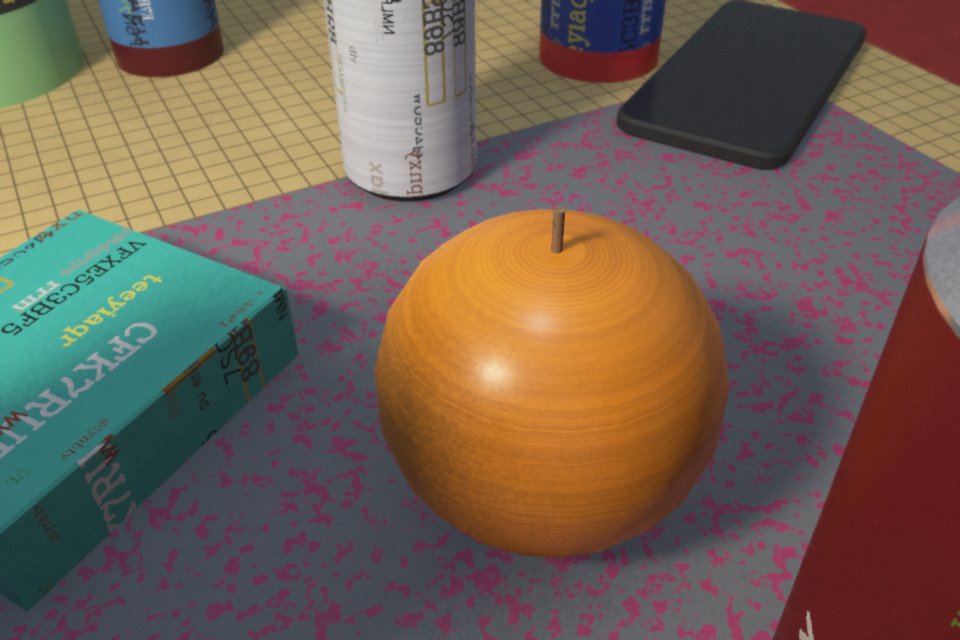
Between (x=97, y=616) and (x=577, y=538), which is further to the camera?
(x=97, y=616)

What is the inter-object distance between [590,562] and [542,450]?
5.8cm

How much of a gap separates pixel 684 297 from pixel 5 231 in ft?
0.867

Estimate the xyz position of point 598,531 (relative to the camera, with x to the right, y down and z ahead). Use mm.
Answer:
(25, 45, 190)

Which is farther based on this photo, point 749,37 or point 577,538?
point 749,37

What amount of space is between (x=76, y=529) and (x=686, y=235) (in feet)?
0.725

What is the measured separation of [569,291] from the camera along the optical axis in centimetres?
18.4

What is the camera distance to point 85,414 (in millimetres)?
224

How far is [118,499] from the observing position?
22.8 centimetres

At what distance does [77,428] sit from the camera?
0.220m

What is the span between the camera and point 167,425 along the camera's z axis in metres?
0.235

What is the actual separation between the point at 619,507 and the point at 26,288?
18.5 centimetres

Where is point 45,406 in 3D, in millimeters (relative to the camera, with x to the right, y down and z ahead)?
(-109, 22, 226)

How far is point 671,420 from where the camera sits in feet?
0.599

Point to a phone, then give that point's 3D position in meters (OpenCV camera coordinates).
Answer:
(745, 84), at (0.119, -0.105, 0.403)

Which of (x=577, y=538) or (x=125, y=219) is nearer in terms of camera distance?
(x=577, y=538)

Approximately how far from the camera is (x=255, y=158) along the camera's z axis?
1.231 ft

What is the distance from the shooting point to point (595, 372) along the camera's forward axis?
0.580ft
